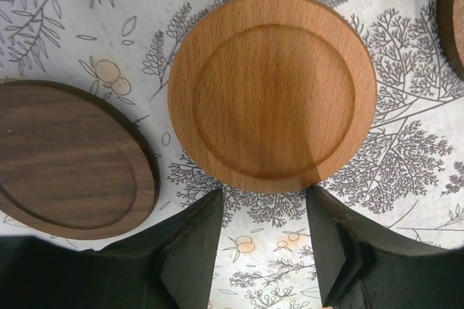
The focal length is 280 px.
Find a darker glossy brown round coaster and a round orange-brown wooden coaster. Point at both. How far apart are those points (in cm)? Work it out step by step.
Darker glossy brown round coaster: at (77, 170), depth ≈ 13.3 cm
Round orange-brown wooden coaster: at (272, 83), depth ≈ 11.4 cm
Gap across the image ≈ 10.2 cm
Depth gap = 13.3 - 11.4 = 1.9 cm
Distance = √(gap across the image² + depth gap²) = √(10.2² + 1.9²) = 10.4 cm
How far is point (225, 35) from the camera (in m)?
0.103
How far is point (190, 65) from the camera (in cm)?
10.8
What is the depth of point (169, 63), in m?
0.115
